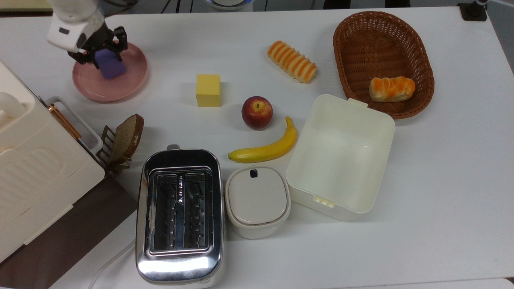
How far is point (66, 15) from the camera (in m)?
0.695
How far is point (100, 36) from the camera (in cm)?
79.2
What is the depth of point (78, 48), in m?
0.734
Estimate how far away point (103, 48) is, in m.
0.864
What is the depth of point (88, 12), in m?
0.708
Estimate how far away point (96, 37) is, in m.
0.786
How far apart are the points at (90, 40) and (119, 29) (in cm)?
9.3
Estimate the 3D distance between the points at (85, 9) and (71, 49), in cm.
8.4
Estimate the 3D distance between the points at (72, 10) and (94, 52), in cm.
17.7
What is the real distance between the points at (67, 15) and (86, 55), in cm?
19.8
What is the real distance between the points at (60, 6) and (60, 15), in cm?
3.7
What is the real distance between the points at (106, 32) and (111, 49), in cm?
7.3
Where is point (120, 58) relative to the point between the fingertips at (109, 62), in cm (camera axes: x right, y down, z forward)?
3.3, -0.7, -0.9
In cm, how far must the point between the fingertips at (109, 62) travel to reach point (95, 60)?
4.2
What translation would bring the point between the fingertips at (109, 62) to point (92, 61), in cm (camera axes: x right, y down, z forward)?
-1.9, 1.1, -5.2
